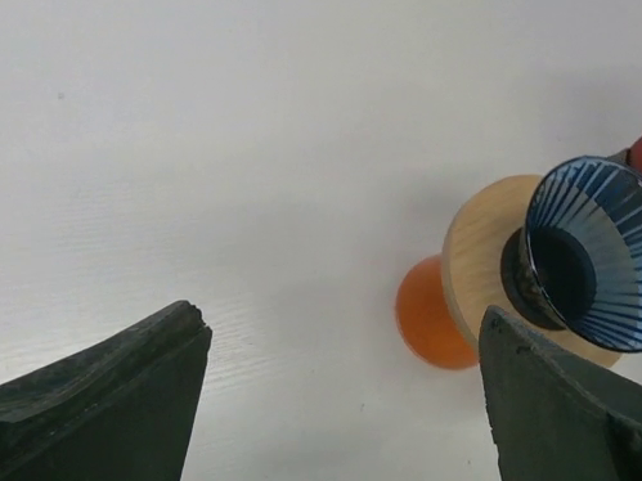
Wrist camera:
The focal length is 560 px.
sensor-to-spot at pixel x=183, y=282 distance: 15.6 inches
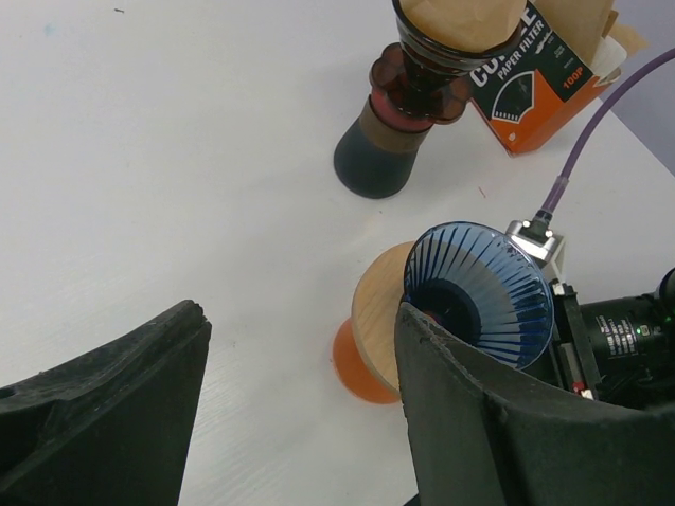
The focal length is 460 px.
sensor-to-spot at pixel x=389, y=270 distance: 12.7 inches
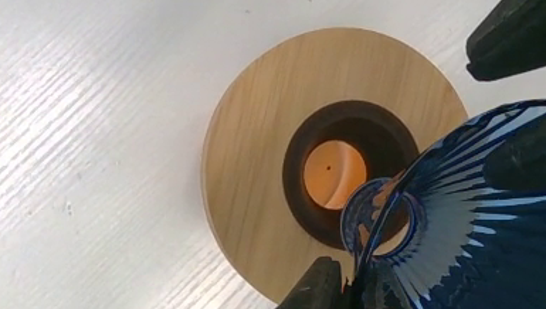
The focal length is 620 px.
sensor-to-spot at pixel x=511, y=299 distance: 6.7 inches
